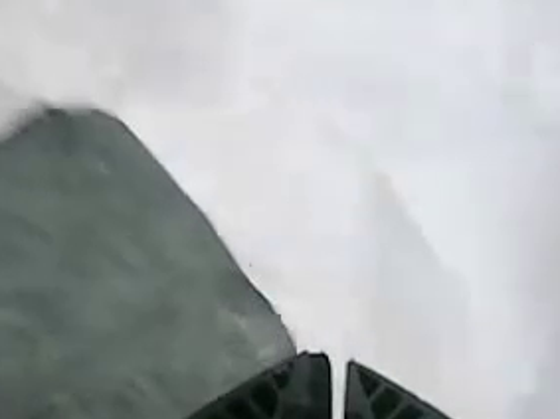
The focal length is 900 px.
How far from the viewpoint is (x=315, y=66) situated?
19.0 cm

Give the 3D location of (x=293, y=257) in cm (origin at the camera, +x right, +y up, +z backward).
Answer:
(0.3, -1.1, -21.1)

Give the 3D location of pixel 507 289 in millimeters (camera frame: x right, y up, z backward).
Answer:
(54, -19, -208)

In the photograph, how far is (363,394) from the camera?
0.406ft

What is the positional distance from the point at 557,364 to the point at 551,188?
48 mm

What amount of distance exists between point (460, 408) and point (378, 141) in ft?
0.248

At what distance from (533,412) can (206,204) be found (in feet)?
0.321

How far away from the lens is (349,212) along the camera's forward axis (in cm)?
20.4

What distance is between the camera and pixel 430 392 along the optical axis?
0.223 metres

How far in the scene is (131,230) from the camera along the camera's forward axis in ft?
0.697

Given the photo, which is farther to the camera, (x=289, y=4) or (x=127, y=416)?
(x=127, y=416)

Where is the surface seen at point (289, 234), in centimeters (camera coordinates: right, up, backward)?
(0.2, -0.6, -20.8)

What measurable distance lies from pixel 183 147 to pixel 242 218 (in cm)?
2.1

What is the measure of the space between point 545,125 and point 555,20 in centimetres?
2.3

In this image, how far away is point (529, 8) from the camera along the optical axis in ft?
0.589

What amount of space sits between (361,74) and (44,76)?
68 mm

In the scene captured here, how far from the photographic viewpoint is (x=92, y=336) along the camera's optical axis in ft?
0.745

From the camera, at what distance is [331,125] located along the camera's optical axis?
0.195 meters

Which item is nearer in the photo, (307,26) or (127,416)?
(307,26)

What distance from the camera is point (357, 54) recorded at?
0.617 ft
